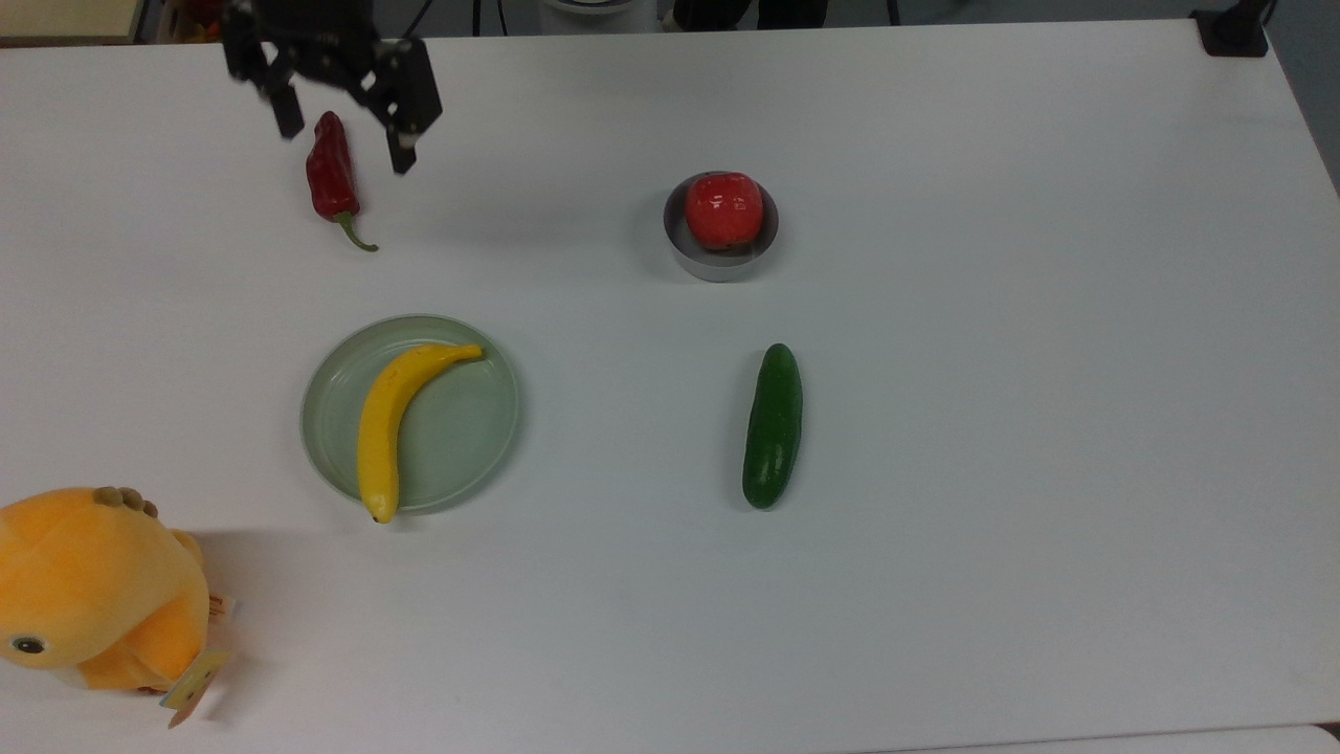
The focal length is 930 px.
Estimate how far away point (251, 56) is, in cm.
65.5
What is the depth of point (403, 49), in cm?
59.3
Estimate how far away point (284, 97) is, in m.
0.664
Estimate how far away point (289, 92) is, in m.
0.667
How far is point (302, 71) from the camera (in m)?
0.627
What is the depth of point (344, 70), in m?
0.607
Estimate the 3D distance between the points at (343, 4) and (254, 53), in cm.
12.8
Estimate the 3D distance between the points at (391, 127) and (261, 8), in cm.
10.5
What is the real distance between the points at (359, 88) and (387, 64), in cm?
2.6
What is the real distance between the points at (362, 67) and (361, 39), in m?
0.020
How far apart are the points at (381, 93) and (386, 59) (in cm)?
3.1
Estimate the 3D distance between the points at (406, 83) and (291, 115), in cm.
13.1
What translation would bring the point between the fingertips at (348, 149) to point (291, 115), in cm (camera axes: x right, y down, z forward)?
-3.9, -2.3, -0.6
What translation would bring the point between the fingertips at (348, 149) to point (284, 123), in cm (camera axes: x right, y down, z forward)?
-4.2, -1.6, -1.2
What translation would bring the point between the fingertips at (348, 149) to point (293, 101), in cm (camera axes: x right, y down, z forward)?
-3.6, -3.3, -0.9
